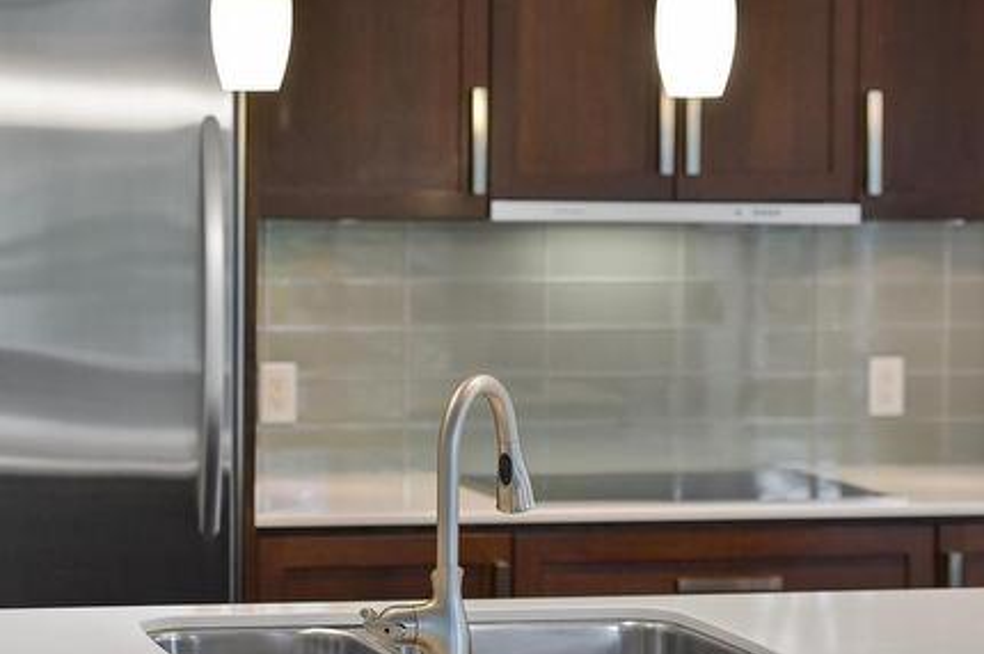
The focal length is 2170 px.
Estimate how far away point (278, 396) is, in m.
4.656
